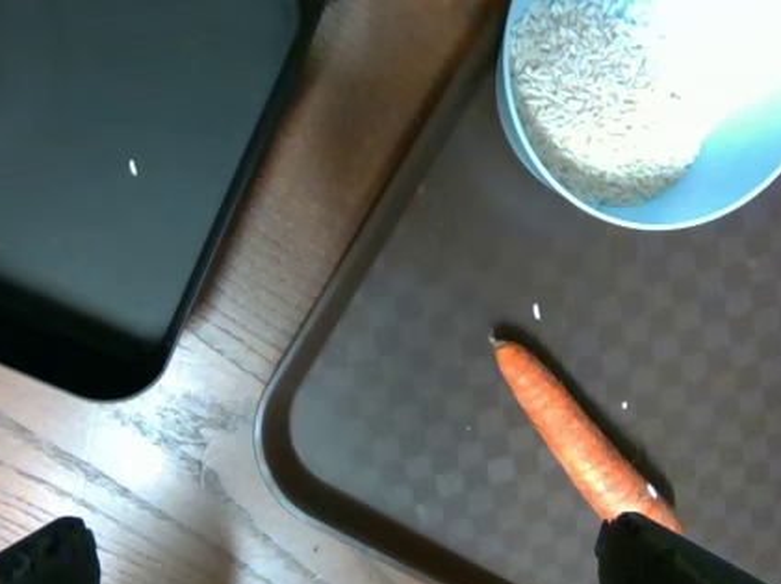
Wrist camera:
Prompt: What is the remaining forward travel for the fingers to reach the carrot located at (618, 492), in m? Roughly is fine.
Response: 0.14 m

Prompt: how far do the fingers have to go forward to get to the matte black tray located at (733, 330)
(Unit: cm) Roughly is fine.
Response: 18 cm

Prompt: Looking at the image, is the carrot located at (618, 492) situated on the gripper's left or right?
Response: right

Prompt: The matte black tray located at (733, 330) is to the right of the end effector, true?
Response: yes

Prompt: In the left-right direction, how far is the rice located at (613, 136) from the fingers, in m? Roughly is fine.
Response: right by 0.11 m

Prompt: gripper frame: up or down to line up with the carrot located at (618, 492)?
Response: down

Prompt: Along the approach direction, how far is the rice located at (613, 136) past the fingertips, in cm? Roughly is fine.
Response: 18 cm

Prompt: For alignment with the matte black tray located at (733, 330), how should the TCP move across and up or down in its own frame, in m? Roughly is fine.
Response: right by 0.18 m / down by 0.05 m

